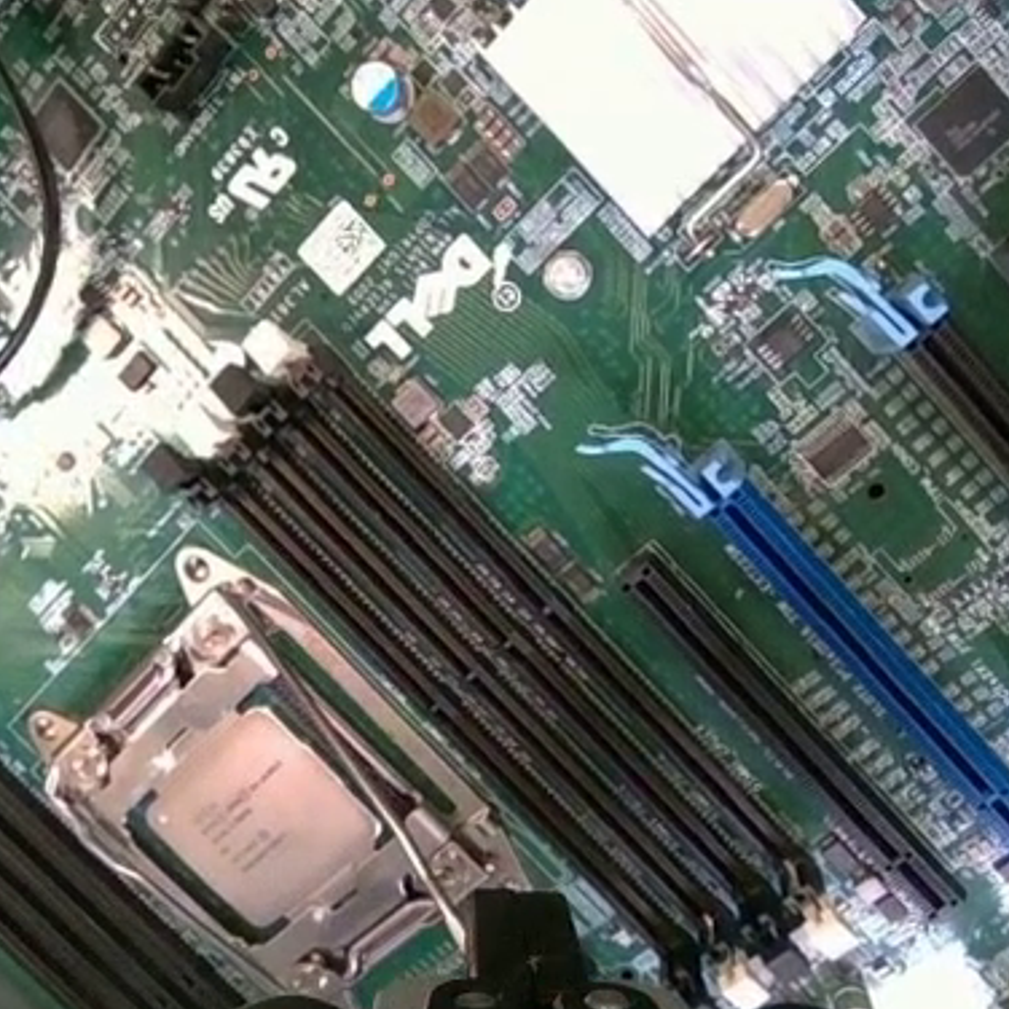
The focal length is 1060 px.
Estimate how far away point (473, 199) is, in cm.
18.7
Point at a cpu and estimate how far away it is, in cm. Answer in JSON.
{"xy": [253, 809], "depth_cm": 22.7}
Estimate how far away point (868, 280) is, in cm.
16.5
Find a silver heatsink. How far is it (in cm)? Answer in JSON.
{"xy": [693, 76], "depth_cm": 16.8}
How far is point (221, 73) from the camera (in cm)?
18.9
